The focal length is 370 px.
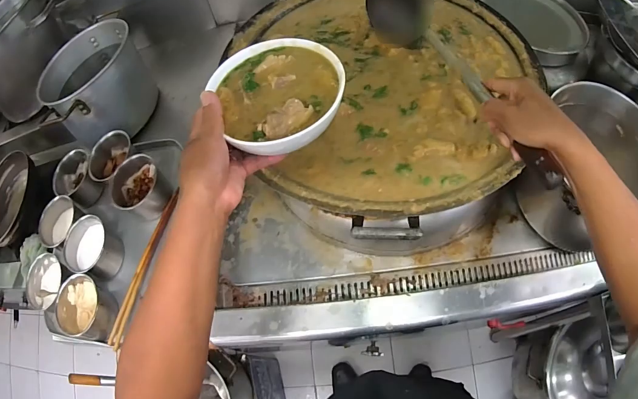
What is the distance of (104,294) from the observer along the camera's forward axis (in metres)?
0.623

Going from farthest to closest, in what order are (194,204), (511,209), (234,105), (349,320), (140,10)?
(140,10) → (511,209) → (349,320) → (234,105) → (194,204)

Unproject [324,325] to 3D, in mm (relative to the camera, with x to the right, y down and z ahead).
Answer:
(6, 209, 596)

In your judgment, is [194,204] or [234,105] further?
[234,105]

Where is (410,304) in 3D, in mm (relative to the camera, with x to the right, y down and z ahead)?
(151, 177, 596)

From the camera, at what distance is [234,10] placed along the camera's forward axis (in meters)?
0.957

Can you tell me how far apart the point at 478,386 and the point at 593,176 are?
3.693 feet

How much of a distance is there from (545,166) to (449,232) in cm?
36.0

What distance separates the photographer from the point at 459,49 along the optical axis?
1.944 feet

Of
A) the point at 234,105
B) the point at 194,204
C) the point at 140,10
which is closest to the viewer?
the point at 194,204

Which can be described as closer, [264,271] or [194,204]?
[194,204]

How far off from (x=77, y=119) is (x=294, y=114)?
0.610 m

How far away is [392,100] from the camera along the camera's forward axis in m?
0.564

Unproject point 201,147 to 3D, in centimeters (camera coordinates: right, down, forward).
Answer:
(-12.8, -5.6, 38.7)

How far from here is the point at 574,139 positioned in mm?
305

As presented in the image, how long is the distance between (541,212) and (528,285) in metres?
0.186

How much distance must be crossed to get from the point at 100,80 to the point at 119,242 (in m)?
0.342

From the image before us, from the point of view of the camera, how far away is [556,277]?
22.04 inches

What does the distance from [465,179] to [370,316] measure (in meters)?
0.275

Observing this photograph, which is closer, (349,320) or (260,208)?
(349,320)

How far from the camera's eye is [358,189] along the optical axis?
1.651ft

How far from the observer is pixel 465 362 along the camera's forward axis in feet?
3.854

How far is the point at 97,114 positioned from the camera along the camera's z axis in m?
0.714
